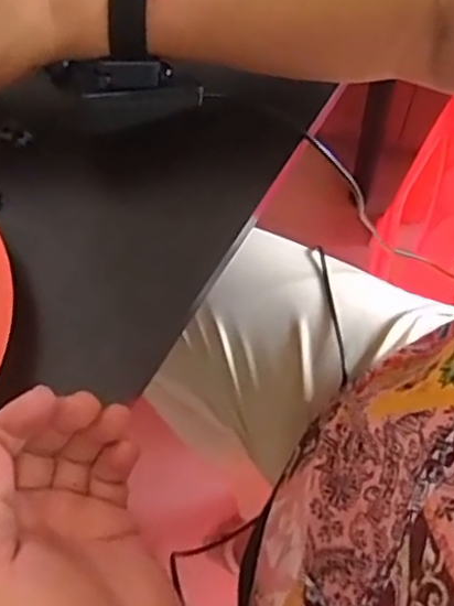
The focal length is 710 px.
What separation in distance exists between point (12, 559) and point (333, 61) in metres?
0.278

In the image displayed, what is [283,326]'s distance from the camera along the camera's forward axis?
561 millimetres

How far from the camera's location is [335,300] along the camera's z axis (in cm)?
56.1

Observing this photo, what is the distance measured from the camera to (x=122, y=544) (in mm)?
318

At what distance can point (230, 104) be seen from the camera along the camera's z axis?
0.421 metres

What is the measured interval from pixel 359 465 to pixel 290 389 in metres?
0.220

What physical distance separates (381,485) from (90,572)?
12.1 cm

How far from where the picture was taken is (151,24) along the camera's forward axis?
363 millimetres

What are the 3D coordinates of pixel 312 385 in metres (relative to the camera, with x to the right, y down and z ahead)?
(0.060, 0.055, 0.540)

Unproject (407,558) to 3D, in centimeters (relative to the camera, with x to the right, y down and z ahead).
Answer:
(6.0, 8.4, 26.7)

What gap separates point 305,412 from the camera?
56.2 cm

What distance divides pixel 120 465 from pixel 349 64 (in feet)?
0.767

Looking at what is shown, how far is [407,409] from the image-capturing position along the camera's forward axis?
0.946 feet

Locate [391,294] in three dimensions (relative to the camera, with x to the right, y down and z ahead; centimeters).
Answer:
(13.0, -1.0, 58.5)

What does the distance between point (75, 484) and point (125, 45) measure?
0.727 feet

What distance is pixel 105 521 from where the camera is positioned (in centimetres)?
32.9

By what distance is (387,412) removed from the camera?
30.5 centimetres

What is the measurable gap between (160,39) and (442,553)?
27.1cm
